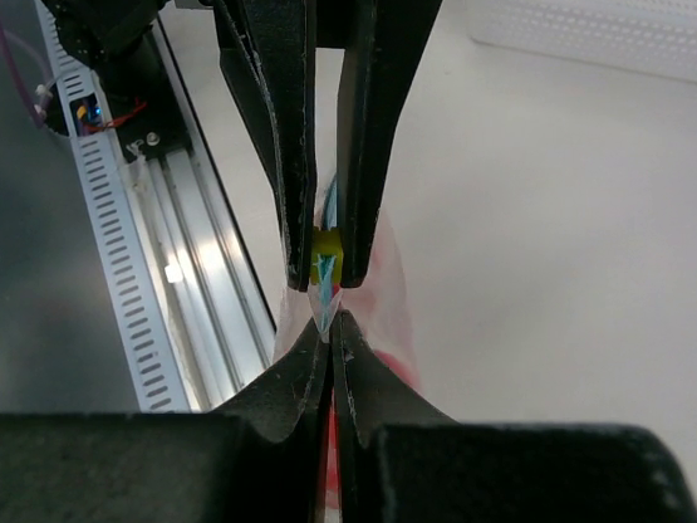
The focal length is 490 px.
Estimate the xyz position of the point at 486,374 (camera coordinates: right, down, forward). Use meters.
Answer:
(0.120, 0.097, 0.428)

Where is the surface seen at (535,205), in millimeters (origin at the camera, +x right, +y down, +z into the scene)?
(185, -55, 485)

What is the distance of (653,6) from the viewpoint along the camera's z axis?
0.571 meters

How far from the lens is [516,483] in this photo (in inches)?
1.25

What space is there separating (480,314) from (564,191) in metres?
0.158

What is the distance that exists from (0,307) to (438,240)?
1.357 ft

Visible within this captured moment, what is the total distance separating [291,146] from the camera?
105 millimetres

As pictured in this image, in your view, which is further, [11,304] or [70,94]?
[70,94]

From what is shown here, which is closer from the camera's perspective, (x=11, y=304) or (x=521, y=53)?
(x=11, y=304)

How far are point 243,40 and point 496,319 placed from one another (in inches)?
14.62

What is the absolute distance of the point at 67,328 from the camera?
0.441 metres

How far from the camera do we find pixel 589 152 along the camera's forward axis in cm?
50.6

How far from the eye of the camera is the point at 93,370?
42.8 cm

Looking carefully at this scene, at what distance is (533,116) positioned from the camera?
521 millimetres

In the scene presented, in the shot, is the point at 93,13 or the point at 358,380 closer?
the point at 358,380

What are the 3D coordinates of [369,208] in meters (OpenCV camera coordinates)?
(0.005, -0.012, 0.115)

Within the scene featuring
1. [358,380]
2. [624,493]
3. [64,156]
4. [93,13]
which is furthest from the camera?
[64,156]

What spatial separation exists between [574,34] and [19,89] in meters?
0.598

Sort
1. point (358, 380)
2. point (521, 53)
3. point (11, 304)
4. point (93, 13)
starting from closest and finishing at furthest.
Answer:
1. point (358, 380)
2. point (93, 13)
3. point (11, 304)
4. point (521, 53)

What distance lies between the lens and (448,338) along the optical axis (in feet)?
1.440

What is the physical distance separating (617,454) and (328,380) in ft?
0.222

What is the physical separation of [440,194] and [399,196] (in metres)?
0.040

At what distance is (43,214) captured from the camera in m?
0.481
